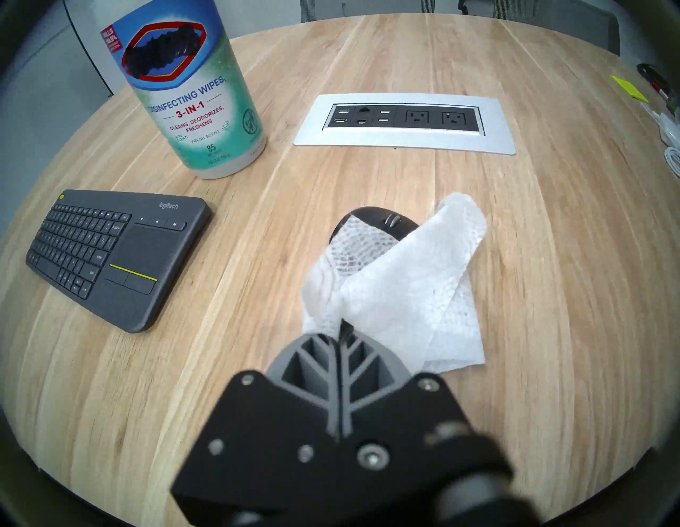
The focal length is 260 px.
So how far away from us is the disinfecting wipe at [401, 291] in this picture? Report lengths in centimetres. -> roughly 14.5 centimetres
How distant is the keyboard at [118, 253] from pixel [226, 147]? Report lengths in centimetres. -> roughly 15.6 centimetres
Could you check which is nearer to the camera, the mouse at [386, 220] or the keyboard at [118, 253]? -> the mouse
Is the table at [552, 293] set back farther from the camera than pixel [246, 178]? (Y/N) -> N
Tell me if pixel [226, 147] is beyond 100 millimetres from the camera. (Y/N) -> Y
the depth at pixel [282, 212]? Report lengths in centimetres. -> roughly 24.6 centimetres
